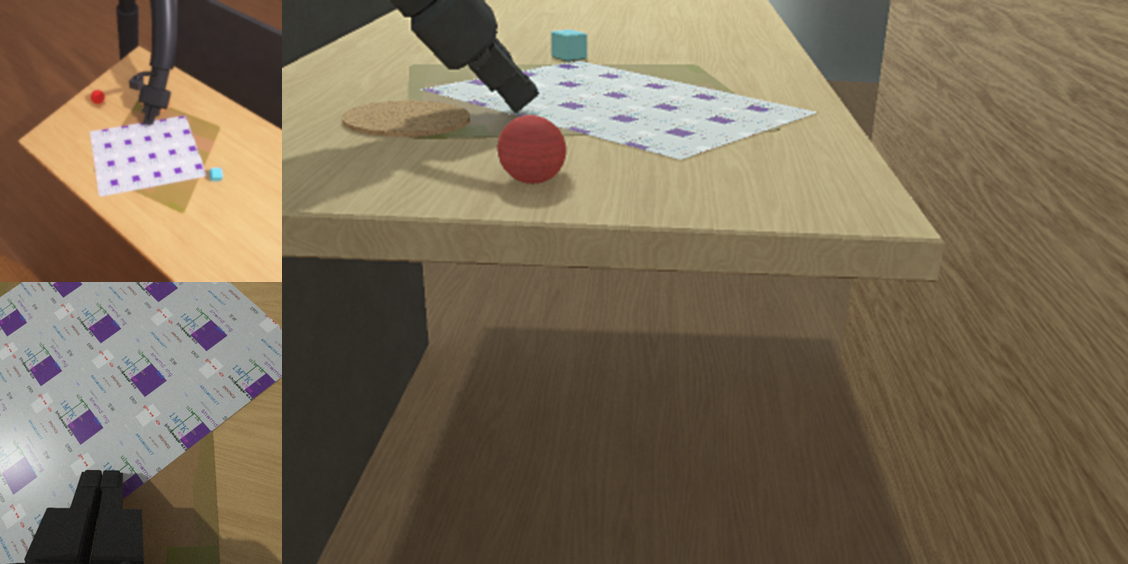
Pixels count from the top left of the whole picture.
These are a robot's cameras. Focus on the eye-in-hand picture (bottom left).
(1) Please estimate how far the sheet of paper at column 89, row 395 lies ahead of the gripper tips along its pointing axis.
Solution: 5 centimetres.
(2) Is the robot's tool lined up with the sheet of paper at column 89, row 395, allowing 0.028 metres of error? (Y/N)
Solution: N.
